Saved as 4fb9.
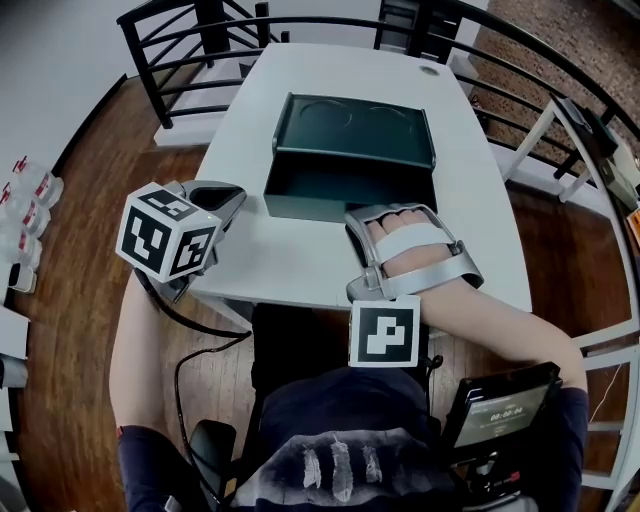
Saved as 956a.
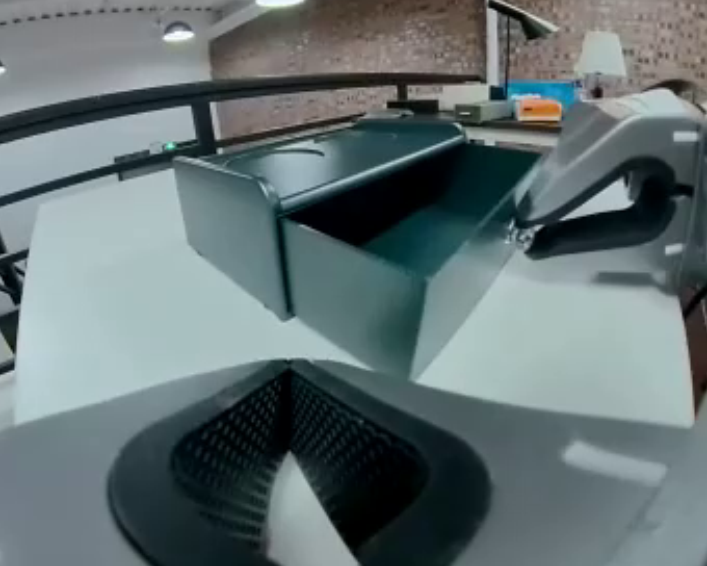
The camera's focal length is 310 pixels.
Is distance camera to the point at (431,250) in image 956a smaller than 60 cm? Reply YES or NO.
YES.
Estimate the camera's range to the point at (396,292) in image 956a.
About 13.8 cm.
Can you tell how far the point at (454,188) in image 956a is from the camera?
About 33.1 cm.
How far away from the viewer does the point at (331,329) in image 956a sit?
About 18.4 cm.
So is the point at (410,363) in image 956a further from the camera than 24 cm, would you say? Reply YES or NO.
NO.
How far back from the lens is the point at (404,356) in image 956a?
About 14.8 cm.
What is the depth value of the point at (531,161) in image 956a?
About 29.5 cm.
